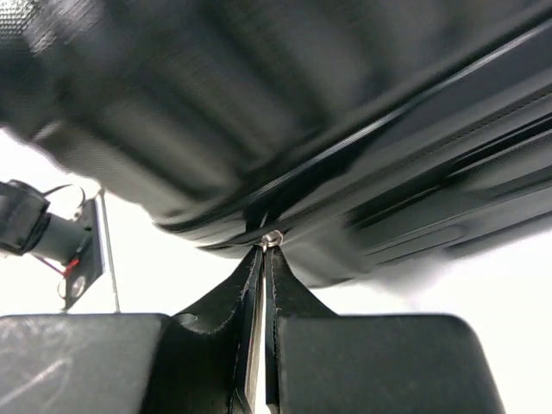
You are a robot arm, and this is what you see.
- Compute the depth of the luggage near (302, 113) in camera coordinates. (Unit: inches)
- ~3.9 inches
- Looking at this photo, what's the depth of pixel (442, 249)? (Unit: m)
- ~0.190 metres
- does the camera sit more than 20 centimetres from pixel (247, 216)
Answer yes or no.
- no
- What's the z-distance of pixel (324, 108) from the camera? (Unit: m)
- ~0.098 metres
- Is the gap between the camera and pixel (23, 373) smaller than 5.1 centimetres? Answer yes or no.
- yes
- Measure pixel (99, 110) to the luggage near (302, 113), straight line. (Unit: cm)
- ~5.5 centimetres
